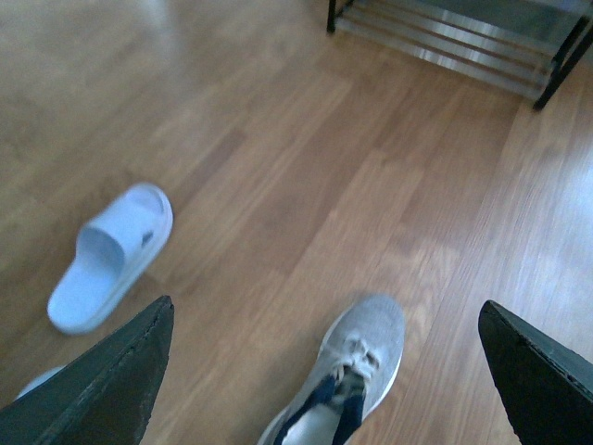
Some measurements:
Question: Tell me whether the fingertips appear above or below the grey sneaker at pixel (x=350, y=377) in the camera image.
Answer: Above.

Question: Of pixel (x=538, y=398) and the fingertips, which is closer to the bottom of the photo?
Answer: Pixel (x=538, y=398).

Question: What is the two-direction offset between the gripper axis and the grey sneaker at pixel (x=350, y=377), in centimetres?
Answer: Right by 4.9 centimeters / down by 26.9 centimeters.

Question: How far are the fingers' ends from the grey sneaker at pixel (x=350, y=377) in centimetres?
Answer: Approximately 33.0 centimeters.

